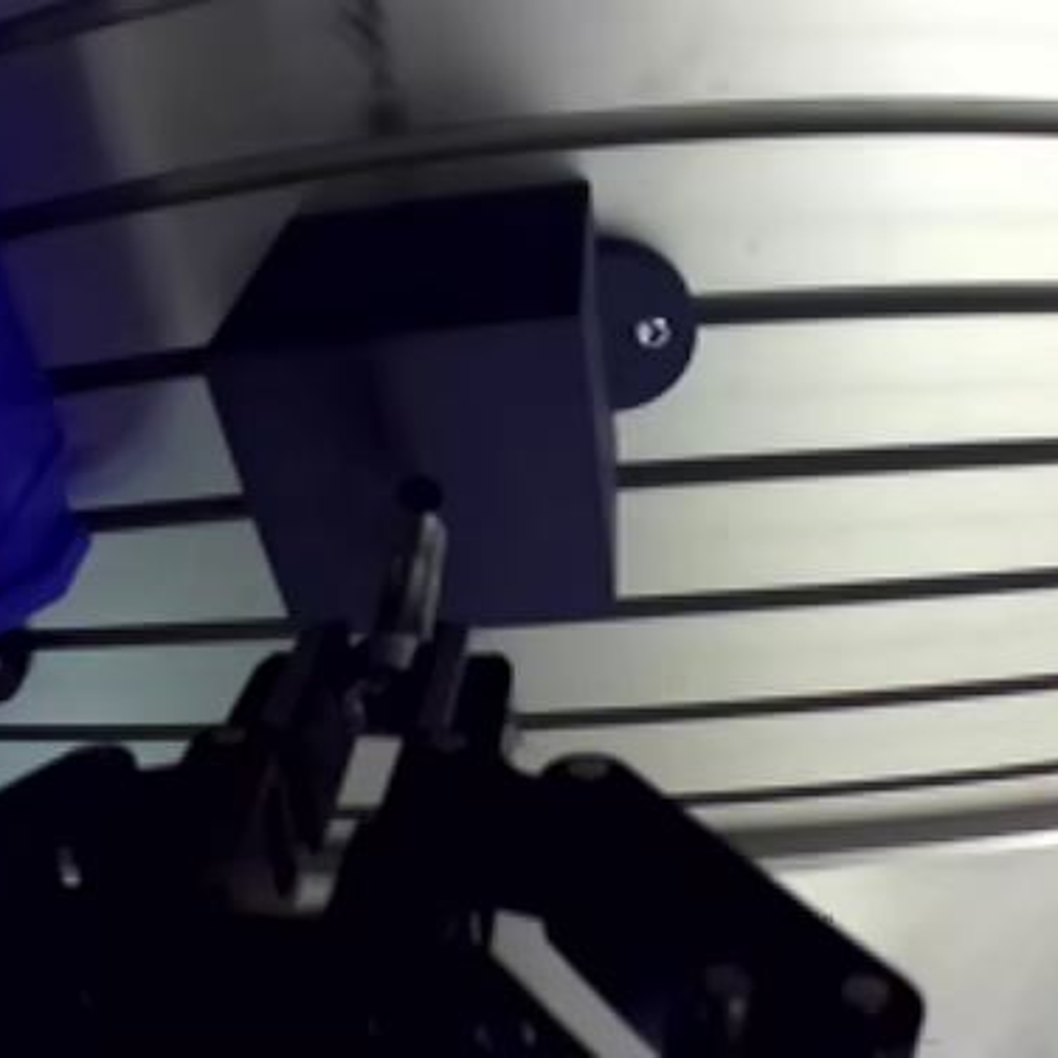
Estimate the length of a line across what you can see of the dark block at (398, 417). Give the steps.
Real size ≈ 7.6 cm
Edge pixels: (226, 434), (607, 398)
Size in pixels = √((607 − 226)² + (434 − 398)²) = 383 px
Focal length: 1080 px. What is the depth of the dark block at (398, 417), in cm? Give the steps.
Distance = focal length × real size ÷ size in pixels = 1080 × 7.6 ÷ 383 = 21.4 cm
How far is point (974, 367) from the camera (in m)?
0.273
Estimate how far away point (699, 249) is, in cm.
25.4
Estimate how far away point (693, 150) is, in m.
0.237
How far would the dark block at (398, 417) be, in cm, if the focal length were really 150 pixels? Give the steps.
Distance = focal length × real size ÷ size in pixels = 150 × 7.6 ÷ 383 = 3.0 cm
